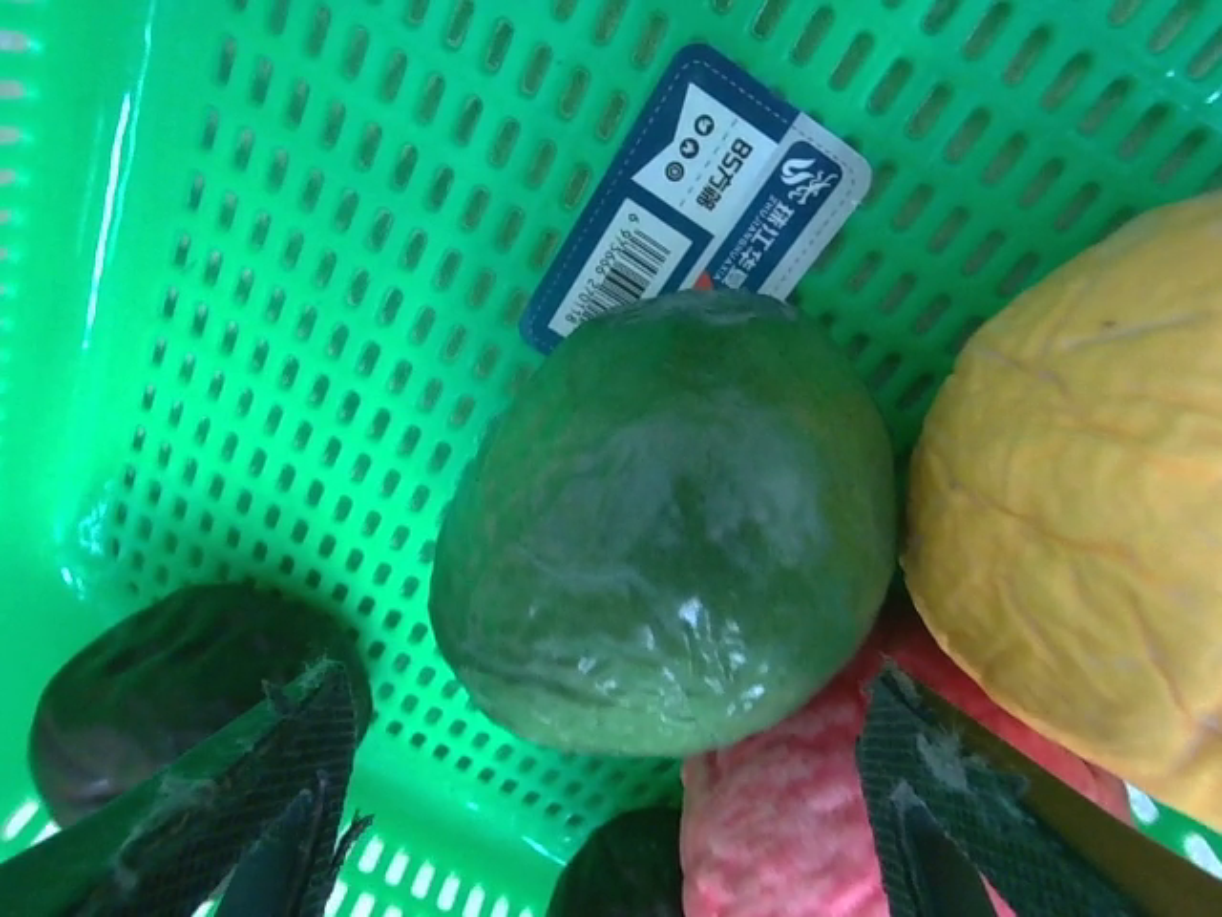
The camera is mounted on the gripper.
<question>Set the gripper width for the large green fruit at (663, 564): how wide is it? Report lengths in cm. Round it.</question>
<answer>~6 cm</answer>
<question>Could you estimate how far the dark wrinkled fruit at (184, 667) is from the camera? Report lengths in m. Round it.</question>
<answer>~0.14 m</answer>
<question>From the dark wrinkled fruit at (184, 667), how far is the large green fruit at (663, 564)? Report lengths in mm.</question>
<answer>~105 mm</answer>
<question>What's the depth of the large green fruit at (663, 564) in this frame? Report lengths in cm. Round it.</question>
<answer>~8 cm</answer>
